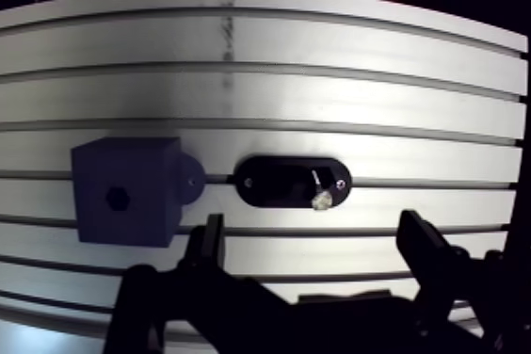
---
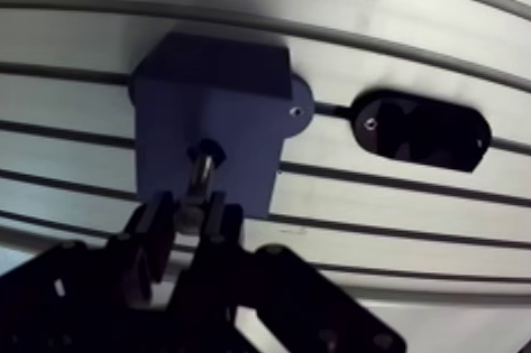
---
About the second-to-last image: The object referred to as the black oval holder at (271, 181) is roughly 10.9cm long.
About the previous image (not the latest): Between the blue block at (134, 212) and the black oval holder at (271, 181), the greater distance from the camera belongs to the black oval holder.
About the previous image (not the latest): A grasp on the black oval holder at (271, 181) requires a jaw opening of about 4.5cm.
